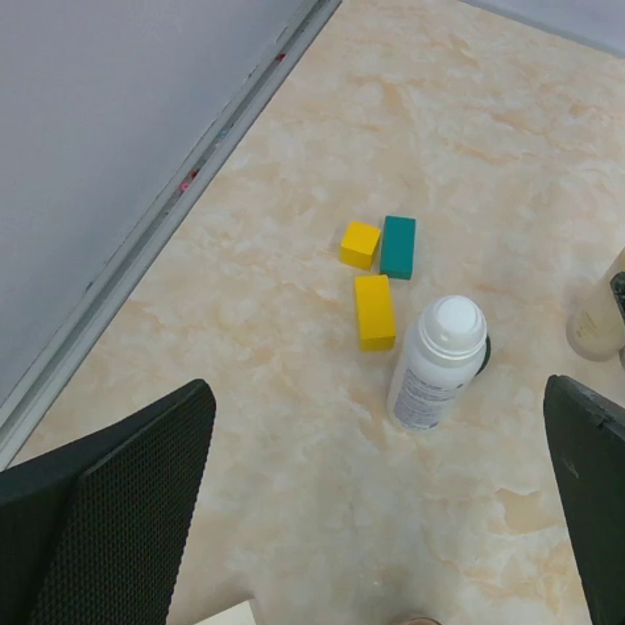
1. Should the photographer's focus distance for the teal block at 398,243 be set nearer or farther compared with that for the white bottle at 445,339?
farther
2. With only the camera's flash lighting them and equally reflective surfaces, which should I tell someone will look dimmer, the teal block at 398,243 or the white bottle at 445,339?
the teal block
3. A scanner reads this picture one horizontal line at a time, beginning with the top line. Which of the white bottle at 445,339 or the teal block at 398,243 does it reach first?
the teal block
